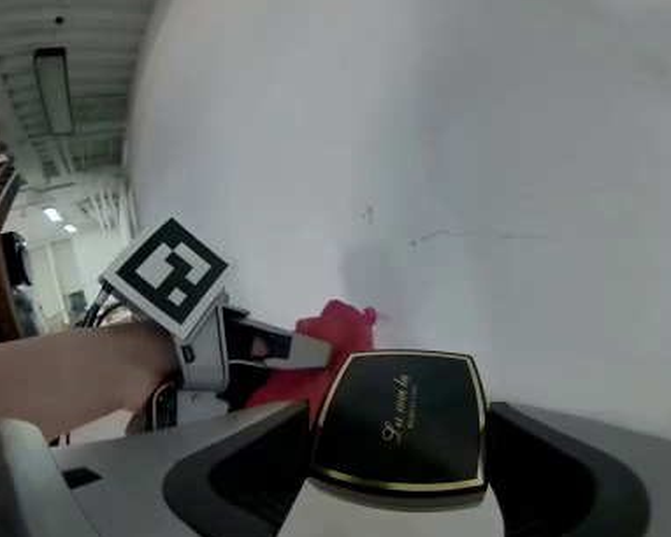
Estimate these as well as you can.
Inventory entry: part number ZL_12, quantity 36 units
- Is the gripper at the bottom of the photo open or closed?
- It is closed around a black case with gold trim.
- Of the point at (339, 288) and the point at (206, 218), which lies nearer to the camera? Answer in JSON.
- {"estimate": "point at (339, 288)"}
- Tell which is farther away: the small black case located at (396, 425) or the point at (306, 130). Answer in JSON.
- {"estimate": "point at (306, 130)"}
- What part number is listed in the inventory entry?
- ZL_12
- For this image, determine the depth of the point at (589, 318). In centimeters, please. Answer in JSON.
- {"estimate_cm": 15.6}
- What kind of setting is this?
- An indoor room with a large white surface
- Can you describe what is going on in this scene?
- A gripper in the foreground holds a black case with gold trim and gold lettering, in front of a plain white surface. To the left, a person's hand is on another gripper with a black-and-white square marker, and it is at a crumpled red cloth. A room with ceiling lights is visible at the far left.
